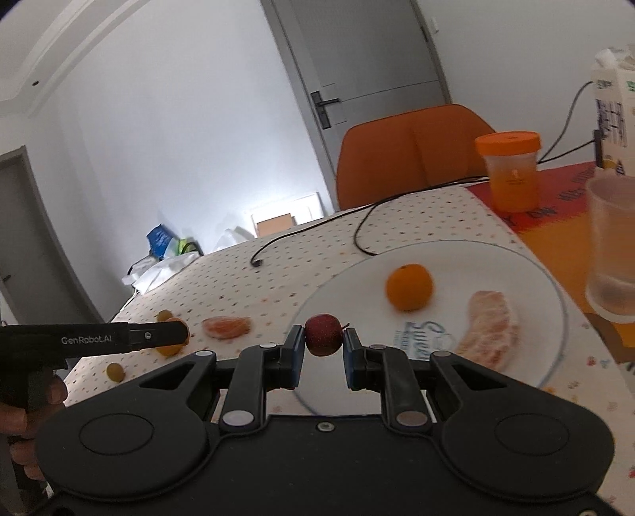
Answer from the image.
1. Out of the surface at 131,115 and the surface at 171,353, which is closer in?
the surface at 171,353
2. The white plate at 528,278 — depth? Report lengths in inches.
7.6 in
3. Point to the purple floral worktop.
I don't see the purple floral worktop anywhere in the frame.
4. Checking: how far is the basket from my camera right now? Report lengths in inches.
I don't see any basket in this image.
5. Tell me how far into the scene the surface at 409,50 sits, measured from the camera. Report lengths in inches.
53.8 in
